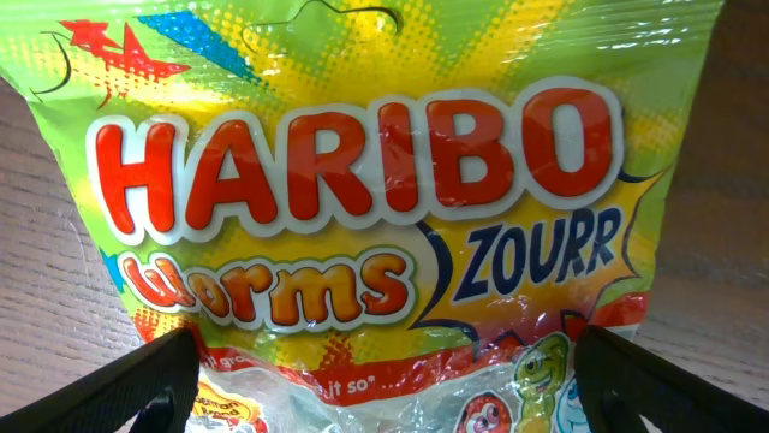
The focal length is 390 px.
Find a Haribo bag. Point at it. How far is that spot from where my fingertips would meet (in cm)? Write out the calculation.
Where the fingertips would meet: at (380, 358), depth ≈ 9.5 cm
Haribo bag: at (367, 170), depth ≈ 7.1 cm
Forward = object depth - fingertip depth = 7.1 - 9.5 = -2.4 cm
Right of the fingertips ≈ -0.2 cm
Down from the fingertips ≈ -4.3 cm
Distance = √(forward² + right² + down²) = √((-2.4)² + (-0.2)² + (-4.3)²) = 4.9 cm
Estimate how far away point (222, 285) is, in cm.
7.8
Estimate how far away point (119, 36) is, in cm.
7.0
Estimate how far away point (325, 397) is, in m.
0.084
